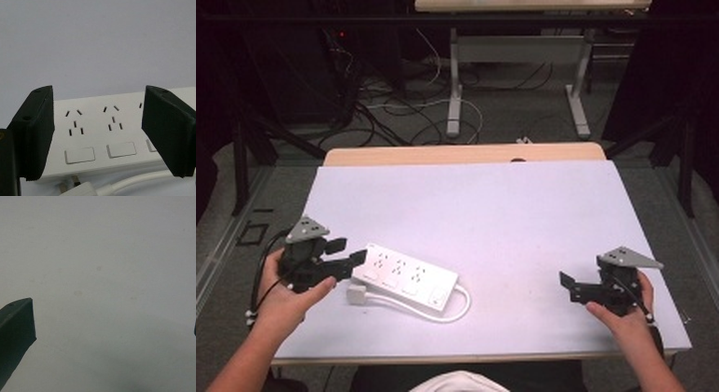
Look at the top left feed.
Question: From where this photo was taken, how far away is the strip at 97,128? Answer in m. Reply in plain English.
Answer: Along the camera's viewing axis, the strip at 97,128 is 0.226 m out.

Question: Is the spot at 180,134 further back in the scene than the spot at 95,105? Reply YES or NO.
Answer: NO

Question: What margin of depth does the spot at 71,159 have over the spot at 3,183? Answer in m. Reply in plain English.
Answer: Compared with the spot at 3,183, the spot at 71,159 is farther from the lens by 0.151 m.

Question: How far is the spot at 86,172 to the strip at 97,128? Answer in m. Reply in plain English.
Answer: The segment joining the spot at 86,172 and the strip at 97,128 has a length of 0.049 m.

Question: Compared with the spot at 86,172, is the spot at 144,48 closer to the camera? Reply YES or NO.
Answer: NO

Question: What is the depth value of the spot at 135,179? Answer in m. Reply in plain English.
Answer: In this image, the depth of the spot at 135,179 is roughly 0.203 m.

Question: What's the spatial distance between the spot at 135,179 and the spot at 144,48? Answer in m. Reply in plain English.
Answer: Taking depth into account, the spot at 135,179 and the spot at 144,48 are 0.213 m apart.

